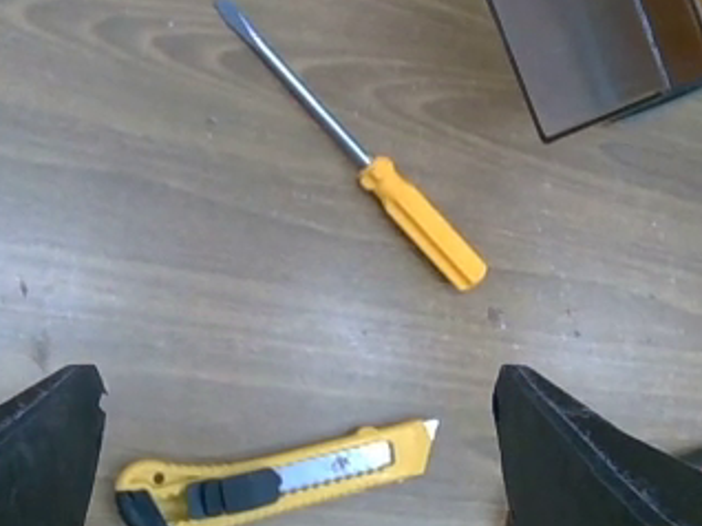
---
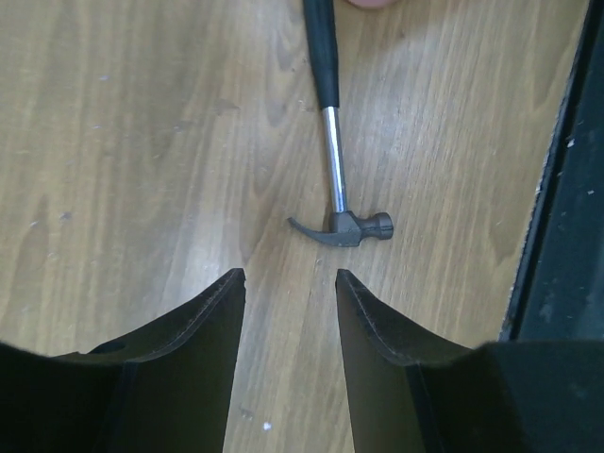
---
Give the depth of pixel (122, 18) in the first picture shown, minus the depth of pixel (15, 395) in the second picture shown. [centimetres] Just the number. 30.7
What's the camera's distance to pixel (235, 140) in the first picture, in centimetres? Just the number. 35.5
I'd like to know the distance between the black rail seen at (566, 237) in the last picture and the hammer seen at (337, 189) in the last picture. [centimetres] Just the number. 16.5
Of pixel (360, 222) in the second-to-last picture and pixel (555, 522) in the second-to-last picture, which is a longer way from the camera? pixel (360, 222) in the second-to-last picture
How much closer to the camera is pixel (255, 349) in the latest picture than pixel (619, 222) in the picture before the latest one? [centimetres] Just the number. 17.5
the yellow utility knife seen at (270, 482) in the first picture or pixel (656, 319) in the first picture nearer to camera yellow utility knife seen at (270, 482) in the first picture
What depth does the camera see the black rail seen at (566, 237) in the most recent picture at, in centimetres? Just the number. 25.3
